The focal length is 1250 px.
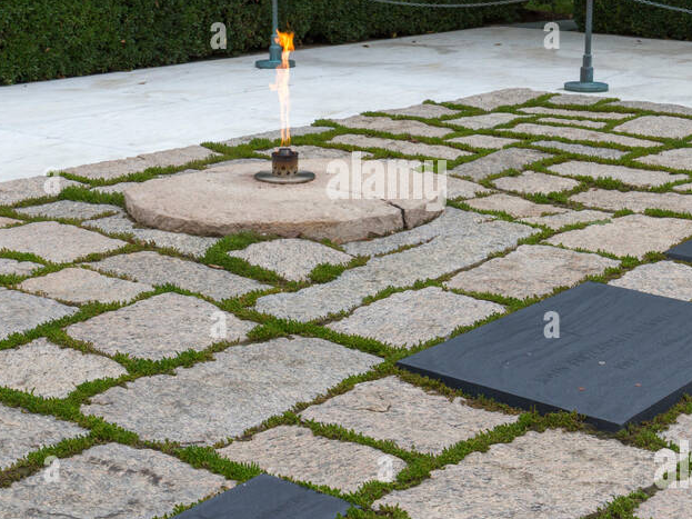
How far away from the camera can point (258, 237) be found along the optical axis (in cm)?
617

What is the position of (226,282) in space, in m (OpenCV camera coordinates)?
(-0.53, 0.10, 5.60)

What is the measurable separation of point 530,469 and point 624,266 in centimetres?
220

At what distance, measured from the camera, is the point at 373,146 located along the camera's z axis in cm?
841

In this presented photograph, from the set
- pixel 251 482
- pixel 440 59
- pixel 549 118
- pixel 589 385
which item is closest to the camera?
pixel 251 482

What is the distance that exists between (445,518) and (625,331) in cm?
165

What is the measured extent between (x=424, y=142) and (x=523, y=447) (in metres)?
4.84

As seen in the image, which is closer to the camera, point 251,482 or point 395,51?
point 251,482

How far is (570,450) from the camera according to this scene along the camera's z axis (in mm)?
3961

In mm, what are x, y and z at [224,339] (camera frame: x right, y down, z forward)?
(-471, 311, 4920)

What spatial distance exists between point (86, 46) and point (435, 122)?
4012 mm

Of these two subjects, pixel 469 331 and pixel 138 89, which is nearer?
pixel 469 331

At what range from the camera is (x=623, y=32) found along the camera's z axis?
15.7 metres

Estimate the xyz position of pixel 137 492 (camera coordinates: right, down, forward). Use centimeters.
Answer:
(-60, 68, 368)

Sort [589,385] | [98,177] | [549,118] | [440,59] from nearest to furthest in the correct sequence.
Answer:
[589,385] < [98,177] < [549,118] < [440,59]

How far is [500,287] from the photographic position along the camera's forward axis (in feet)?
18.2

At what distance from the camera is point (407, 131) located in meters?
9.02

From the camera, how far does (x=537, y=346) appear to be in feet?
15.6

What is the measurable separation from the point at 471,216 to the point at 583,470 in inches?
120

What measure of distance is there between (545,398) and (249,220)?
7.65ft

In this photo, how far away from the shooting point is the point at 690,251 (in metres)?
5.98

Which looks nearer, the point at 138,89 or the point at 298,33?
the point at 138,89

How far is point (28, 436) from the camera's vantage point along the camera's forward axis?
13.3ft
